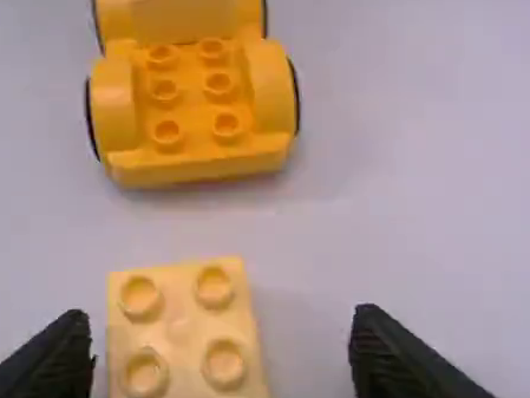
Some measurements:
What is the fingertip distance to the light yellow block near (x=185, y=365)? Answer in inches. 0.4 inches from the fingertips.
